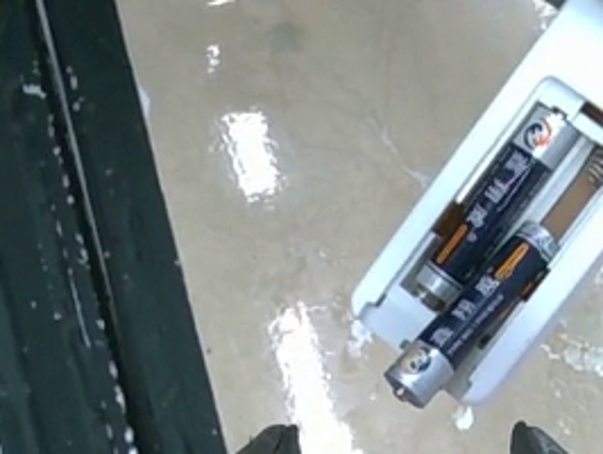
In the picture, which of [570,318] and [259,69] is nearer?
[570,318]

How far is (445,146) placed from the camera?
1.279 feet

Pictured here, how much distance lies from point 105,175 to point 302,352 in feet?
0.398

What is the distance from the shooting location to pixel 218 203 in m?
0.410

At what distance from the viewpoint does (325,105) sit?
1.322ft

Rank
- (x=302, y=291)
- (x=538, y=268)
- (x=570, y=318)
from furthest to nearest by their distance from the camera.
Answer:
(x=302, y=291)
(x=570, y=318)
(x=538, y=268)

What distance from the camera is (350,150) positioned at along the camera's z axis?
399 mm

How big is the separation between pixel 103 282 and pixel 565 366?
21.1cm

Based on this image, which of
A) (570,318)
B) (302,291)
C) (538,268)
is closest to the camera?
(538,268)

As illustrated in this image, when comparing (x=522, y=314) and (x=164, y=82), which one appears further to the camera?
(x=164, y=82)

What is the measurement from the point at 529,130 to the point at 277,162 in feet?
0.789

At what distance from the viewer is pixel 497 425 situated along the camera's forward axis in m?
0.375

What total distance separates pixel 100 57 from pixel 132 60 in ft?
0.053

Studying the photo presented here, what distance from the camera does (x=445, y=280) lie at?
0.174 m

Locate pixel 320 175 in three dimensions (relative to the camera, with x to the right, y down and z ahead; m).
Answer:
(0.009, -0.022, 0.401)

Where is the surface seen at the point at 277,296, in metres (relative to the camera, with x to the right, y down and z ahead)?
(-0.010, 0.031, 0.401)

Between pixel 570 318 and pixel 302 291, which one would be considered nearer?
pixel 570 318

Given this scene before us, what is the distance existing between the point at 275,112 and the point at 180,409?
14.0 centimetres

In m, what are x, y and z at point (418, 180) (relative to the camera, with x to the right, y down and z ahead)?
(0.051, -0.020, 0.391)

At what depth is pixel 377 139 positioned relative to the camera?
397 mm

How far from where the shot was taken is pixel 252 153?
1.340 ft

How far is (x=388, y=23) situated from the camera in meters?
0.400

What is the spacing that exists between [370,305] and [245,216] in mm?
231
